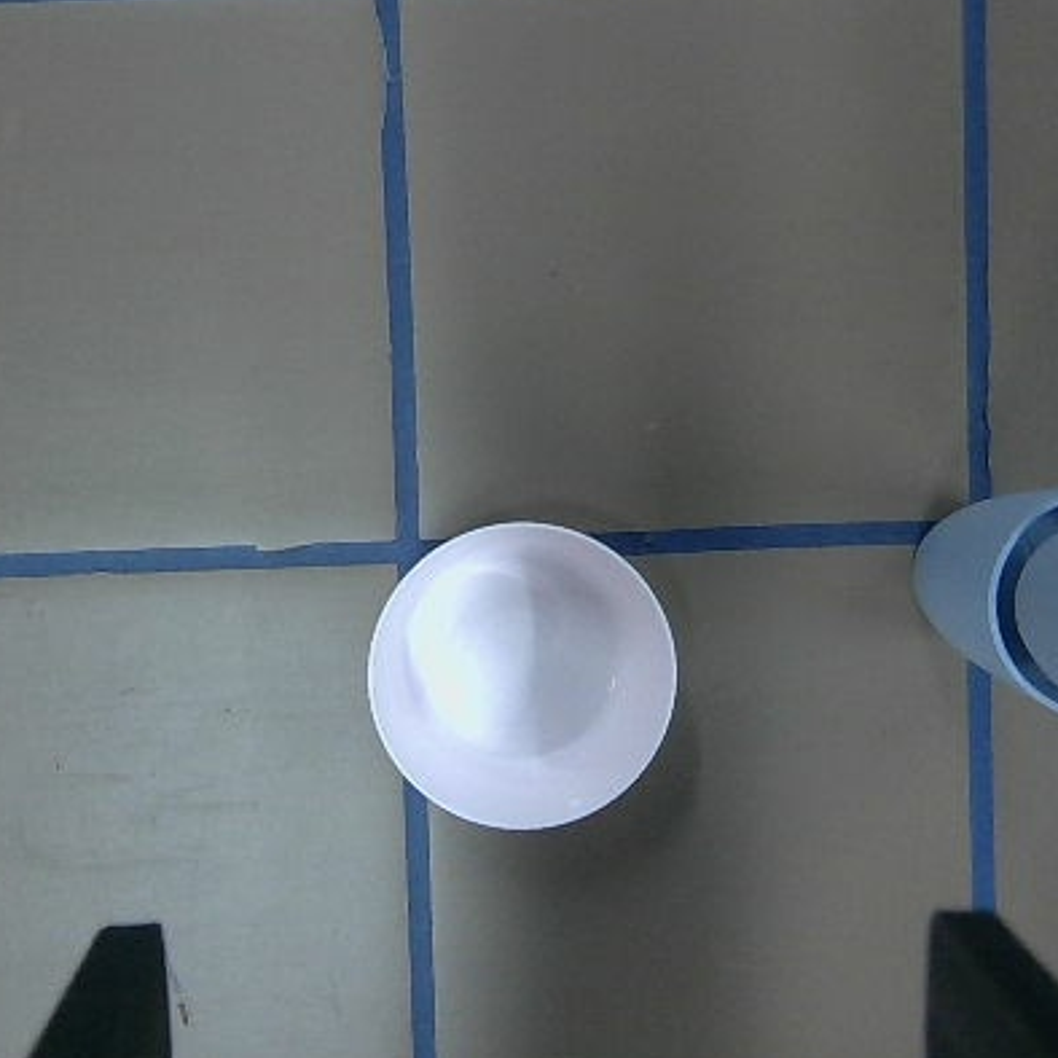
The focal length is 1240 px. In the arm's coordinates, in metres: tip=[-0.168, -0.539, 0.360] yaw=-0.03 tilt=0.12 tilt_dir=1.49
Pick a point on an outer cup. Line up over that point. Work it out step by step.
Outer cup: at (968, 562)
Spot straight below the gripper: (474, 643)
Error right in the image ≈ 0.180 m
Error up in the image ≈ 0.034 m
Image right, in the arm's axes = (cos(yaw), sin(yaw)) = (cos(-0.03), sin(-0.03)) = (1.000, -0.030)
Image up, in the arm's axes = (-sin(yaw), cos(yaw)) = (0.030, 1.000)
Move = error right * image right + error up * image up = 0.180 * (1.000, -0.030) + 0.034 * (0.030, 1.000) = (0.181, 0.029) m
Target = tip + move = (-0.168, -0.539) + (0.181, 0.029) = (0.013, -0.510) m
Distance to move = sqrt(0.181^2 + 0.029^2) = 0.183 m
Lined up already (within 0.02 m)? 0.183 >= 0.02, so no
